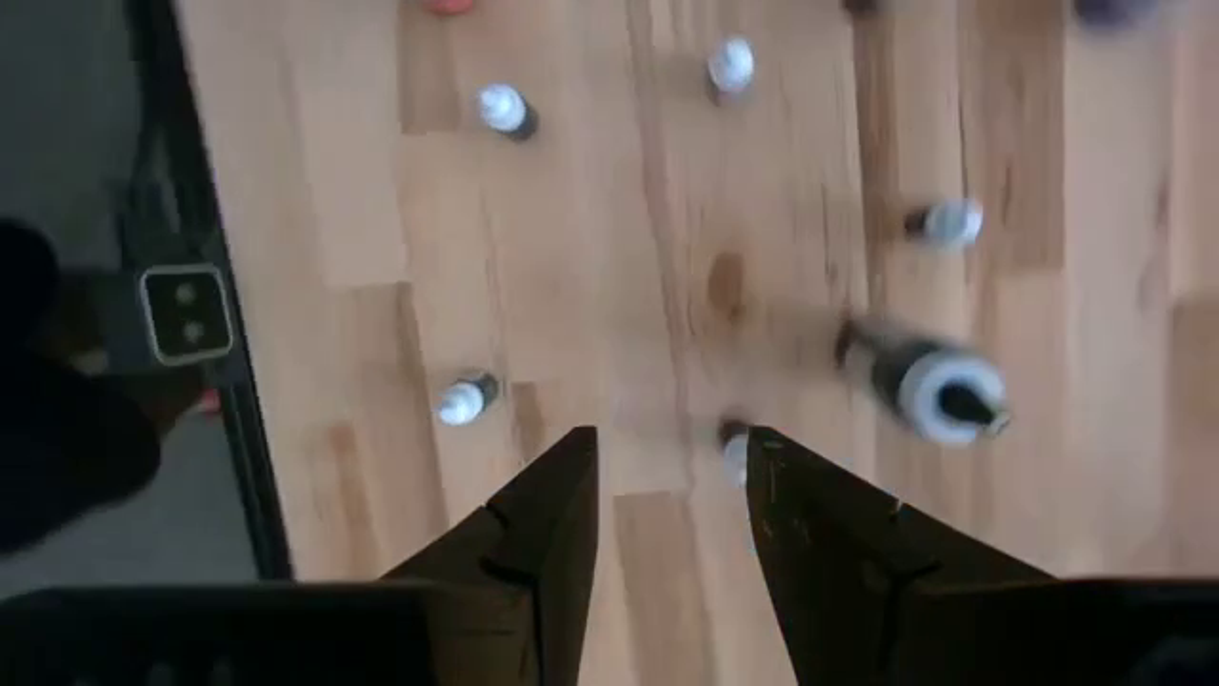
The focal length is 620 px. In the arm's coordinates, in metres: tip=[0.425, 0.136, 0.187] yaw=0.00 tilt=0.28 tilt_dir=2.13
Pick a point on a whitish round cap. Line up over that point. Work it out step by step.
Whitish round cap: at (945, 370)
Where the gripper would land: (698, 335)
Offset right in the picture ≈ 0.082 m
Offset up in the picture ≈ -0.001 m
Picture right, in the arm's axes = (cos(yaw), sin(yaw)) = (cos(0.00), sin(0.00)) = (1.000, 0.000)
Picture up, in the arm's axes = (-sin(yaw), cos(yaw)) = (0.000, 1.000)
Move = offset right · picture right + offset up · picture up = 0.082 · (1.000, 0.000) + (-0.001) · (0.000, 1.000) = (0.082, -0.001) m
Goal = tip + move = (0.425, 0.136) + (0.082, -0.001) = (0.507, 0.135) m
Length of the move = √(0.082² + (-0.001)²) = 0.082 m
Lined up to begin with (within 0.02 m)? 0.082 ≥ 0.02, so no
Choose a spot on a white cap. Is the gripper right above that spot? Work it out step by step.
White cap: at (730, 65)
Where the gripper would land: (698, 335)
Offset right in the picture ≈ 0.011 m
Offset up in the picture ≈ 0.111 m
Picture right, in the arm's axes = (cos(yaw), sin(yaw)) = (cos(0.00), sin(0.00)) = (1.000, 0.000)
Picture up, in the arm's axes = (-sin(yaw), cos(yaw)) = (0.000, 1.000)
Move = offset right · picture right + offset up · picture up = 0.011 · (1.000, 0.000) + 0.111 · (0.000, 1.000) = (0.011, 0.111) m
Goal = tip + move = (0.425, 0.136) + (0.011, 0.111) = (0.436, 0.247) m
Length of the move = √(0.011² + 0.111²) = 0.112 m
Lined up (within 0.02 m)? 0.112 ≥ 0.02, so no
